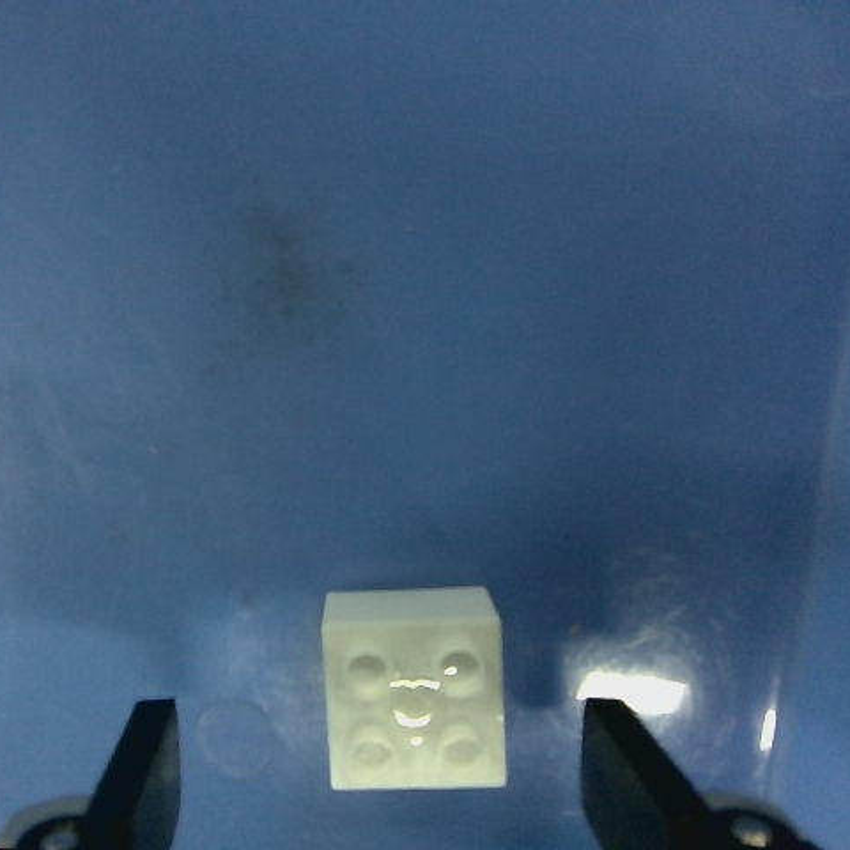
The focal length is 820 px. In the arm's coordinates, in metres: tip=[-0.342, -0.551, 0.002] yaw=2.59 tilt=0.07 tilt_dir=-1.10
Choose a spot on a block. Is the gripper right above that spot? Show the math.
Block: pixel (415, 686)
Going straight down, the gripper lands at: (385, 722)
Gap right in the image ≈ 0.005 m
Gap up in the image ≈ 0.011 m
Image right, in the arm's axes = (cos(yaw), sin(yaw)) = (cos(2.59), sin(2.59)) = (-0.852, 0.524)
Image up, in the arm's axes = (-sin(yaw), cos(yaw)) = (-0.524, -0.852)
Move = gap right × image right + gap up × image up = 0.005 × (-0.852, 0.524) + 0.011 × (-0.524, -0.852) = (-0.010, -0.007) m
Target = tip + move = (-0.342, -0.551) + (-0.010, -0.007) = (-0.352, -0.558) m
Length of the move = √((-0.010)² + (-0.007)²) = 0.012 m
Lined up (within 0.02 m)? 0.012 < 0.02, so yes
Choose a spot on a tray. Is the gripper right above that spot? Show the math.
Tray: pixel (282, 266)
Going straight down, the gripper lands at: (385, 722)
Gap right in the image ≈ -0.018 m
Gap up in the image ≈ 0.089 m
Image right, in the arm's axes = (cos(yaw), sin(yaw)) = (cos(2.59), sin(2.59)) = (-0.852, 0.524)
Image up, in the arm's axes = (-sin(yaw), cos(yaw)) = (-0.524, -0.852)
Move = gap right × image right + gap up × image up = -0.018 × (-0.852, 0.524) + 0.089 × (-0.524, -0.852) = (-0.031, -0.085) m
Target = tip + move = (-0.342, -0.551) + (-0.031, -0.085) = (-0.373, -0.636) m
Length of the move = √((-0.031)² + (-0.085)²) = 0.090 m
Lined up (within 0.02 m)? 0.090 ≥ 0.02, so no
